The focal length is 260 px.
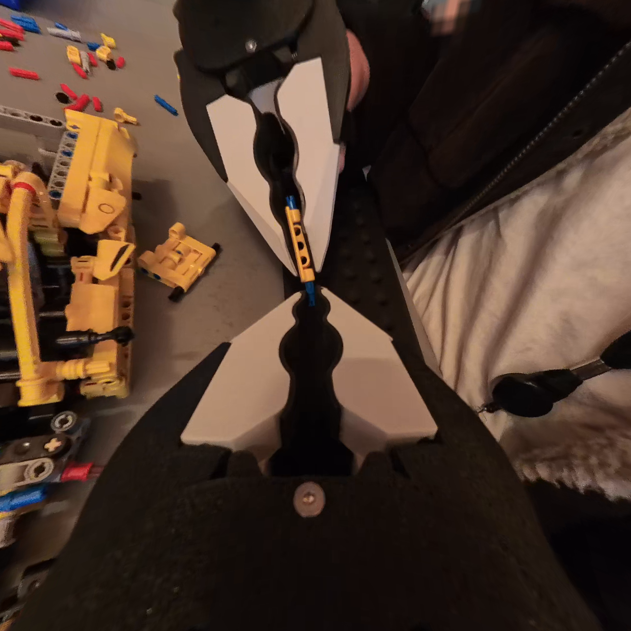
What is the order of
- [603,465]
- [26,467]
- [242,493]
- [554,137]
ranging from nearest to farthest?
[242,493] → [26,467] → [603,465] → [554,137]

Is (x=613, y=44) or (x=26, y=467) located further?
(x=613, y=44)

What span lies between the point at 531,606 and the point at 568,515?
0.17 meters

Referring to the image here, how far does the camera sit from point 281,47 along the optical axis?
0.13 meters

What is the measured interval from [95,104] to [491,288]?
349 millimetres

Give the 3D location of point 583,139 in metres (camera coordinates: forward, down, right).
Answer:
(0.145, -0.096, 0.147)

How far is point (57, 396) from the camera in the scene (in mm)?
96

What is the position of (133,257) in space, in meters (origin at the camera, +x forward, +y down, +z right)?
(0.159, -0.035, -0.109)

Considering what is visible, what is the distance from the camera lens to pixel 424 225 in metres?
0.26

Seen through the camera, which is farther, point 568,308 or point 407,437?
point 568,308

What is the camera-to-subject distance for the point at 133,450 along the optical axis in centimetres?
6.1

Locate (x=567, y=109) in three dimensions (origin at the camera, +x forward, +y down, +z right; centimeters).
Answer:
(14.1, -11.0, 13.4)

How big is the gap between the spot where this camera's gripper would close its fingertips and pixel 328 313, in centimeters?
4.3

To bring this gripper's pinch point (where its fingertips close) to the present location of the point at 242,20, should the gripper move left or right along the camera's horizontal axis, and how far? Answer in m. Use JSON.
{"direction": "left", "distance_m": 0.036}

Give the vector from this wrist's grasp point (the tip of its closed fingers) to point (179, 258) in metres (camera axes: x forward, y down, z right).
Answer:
(0.026, -0.024, -0.092)

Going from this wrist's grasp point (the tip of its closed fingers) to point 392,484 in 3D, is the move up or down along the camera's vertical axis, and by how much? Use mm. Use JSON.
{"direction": "down", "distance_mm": 48}

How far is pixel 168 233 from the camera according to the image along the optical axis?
0.19 m

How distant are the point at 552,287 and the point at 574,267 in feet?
0.05

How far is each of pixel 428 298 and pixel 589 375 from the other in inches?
5.06

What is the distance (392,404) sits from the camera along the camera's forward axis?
72 millimetres

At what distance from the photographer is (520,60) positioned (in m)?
0.16

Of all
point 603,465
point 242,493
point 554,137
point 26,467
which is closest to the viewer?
point 242,493

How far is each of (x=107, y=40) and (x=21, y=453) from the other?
38.5 centimetres

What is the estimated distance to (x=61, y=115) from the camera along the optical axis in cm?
20.6

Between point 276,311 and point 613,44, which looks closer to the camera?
point 276,311

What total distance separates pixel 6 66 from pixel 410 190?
1.119ft

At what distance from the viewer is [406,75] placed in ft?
0.71
